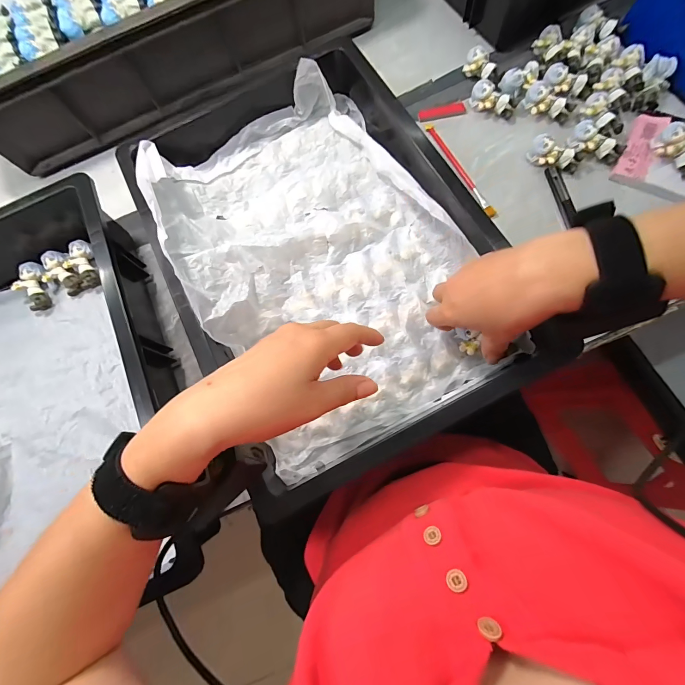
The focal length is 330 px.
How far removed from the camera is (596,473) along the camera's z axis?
2.588 feet

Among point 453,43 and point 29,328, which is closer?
point 29,328

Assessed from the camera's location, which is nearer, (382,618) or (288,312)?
(382,618)

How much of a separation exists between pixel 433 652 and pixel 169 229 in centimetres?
38.8

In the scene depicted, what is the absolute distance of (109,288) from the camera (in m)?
0.33

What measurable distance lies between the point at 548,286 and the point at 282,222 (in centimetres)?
29.4

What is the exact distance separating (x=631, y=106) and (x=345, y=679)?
0.63 meters

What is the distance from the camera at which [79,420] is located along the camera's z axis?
1.249 ft

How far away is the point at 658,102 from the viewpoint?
416 mm

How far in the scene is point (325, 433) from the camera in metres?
0.34

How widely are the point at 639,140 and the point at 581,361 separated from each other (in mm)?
489

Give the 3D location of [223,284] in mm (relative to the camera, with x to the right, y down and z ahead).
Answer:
(-122, -59, 343)

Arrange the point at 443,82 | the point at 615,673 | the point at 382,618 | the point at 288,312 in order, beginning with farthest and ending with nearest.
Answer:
the point at 443,82, the point at 288,312, the point at 382,618, the point at 615,673

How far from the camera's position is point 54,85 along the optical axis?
0.40m

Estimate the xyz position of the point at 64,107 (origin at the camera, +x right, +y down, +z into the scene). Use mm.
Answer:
(-349, -297, 419)

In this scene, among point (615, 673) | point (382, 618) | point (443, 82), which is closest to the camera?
point (615, 673)

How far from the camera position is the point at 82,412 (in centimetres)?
38.1

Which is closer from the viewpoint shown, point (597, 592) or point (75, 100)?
point (597, 592)

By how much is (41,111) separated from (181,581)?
0.56 metres

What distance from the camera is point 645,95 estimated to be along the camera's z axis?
0.40 m

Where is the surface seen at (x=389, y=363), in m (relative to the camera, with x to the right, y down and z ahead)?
(0.050, 0.021, 0.350)

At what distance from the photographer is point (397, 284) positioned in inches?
14.60

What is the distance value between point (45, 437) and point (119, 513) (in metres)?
0.32
